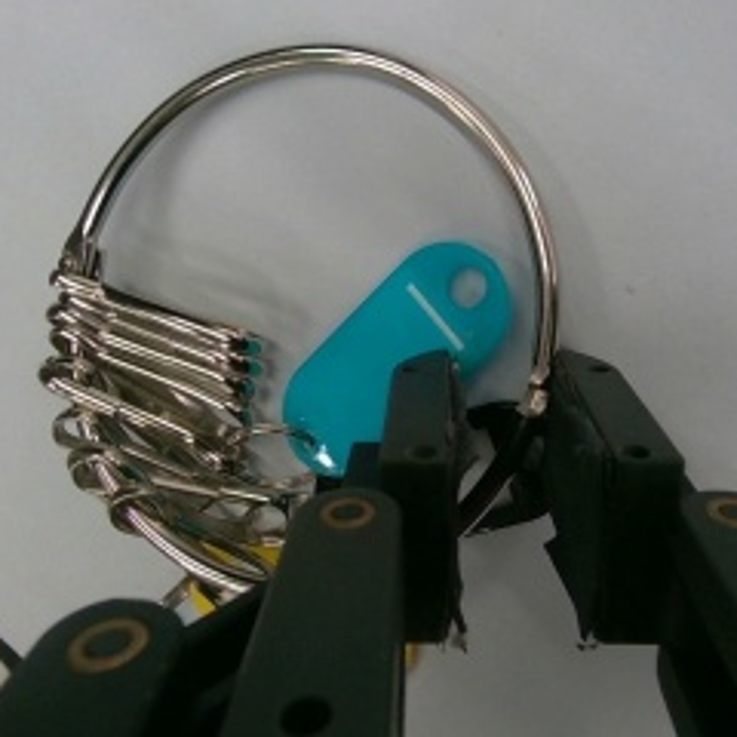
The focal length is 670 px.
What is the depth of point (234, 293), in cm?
12.4
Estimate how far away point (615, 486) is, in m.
0.070
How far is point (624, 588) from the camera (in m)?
0.073
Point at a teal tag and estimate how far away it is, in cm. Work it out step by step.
Location: (437, 305)
Edge pixels: (300, 456), (493, 263)
Apparent span = sqrt((493 - 300)^2 + (456 - 263)^2) = 273 px
True span ≈ 4.9 cm
Depth = focal length * true span / apparent span = 670 * 4.9 / 273 = 12.0 cm
